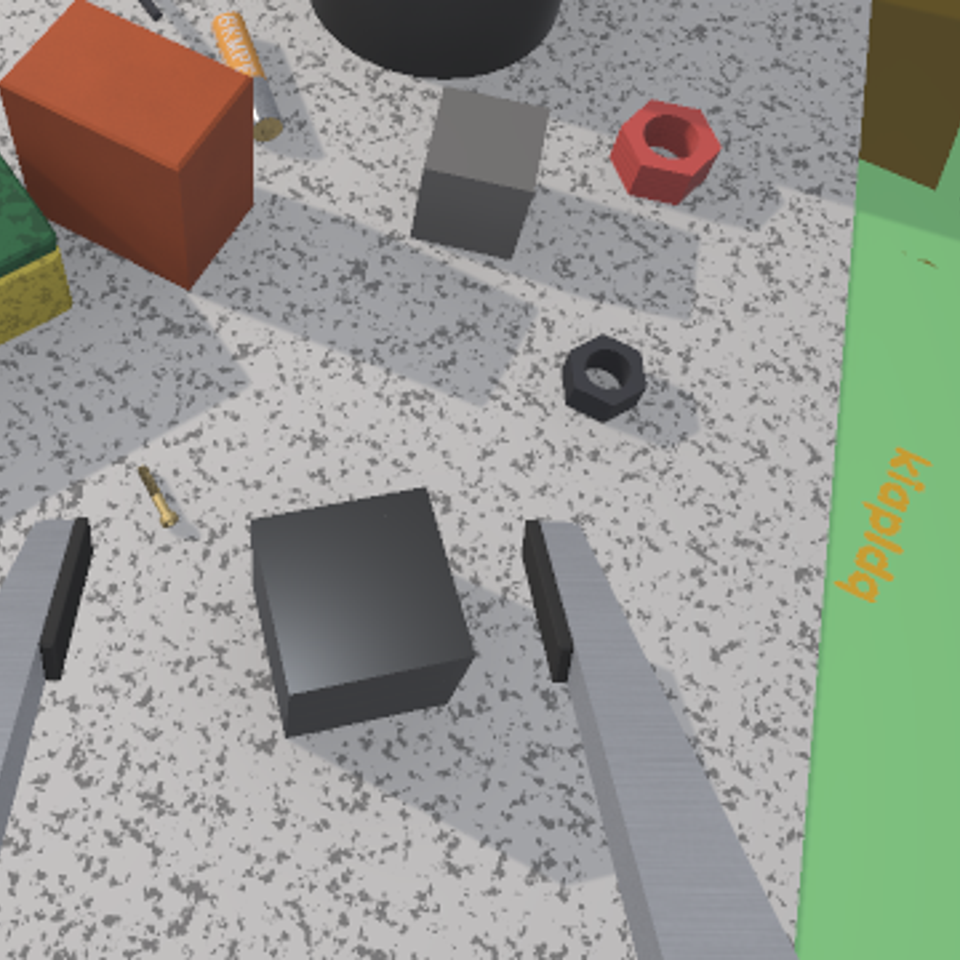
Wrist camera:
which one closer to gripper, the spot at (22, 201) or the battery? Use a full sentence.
Between the spot at (22, 201) and the battery, the closer to the fingers is the spot at (22, 201).
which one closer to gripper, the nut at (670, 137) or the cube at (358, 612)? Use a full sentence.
Between the nut at (670, 137) and the cube at (358, 612), the closer to the fingers is the cube.
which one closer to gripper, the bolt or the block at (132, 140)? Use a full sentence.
Between the bolt and the block at (132, 140), the closer to the fingers is the bolt.
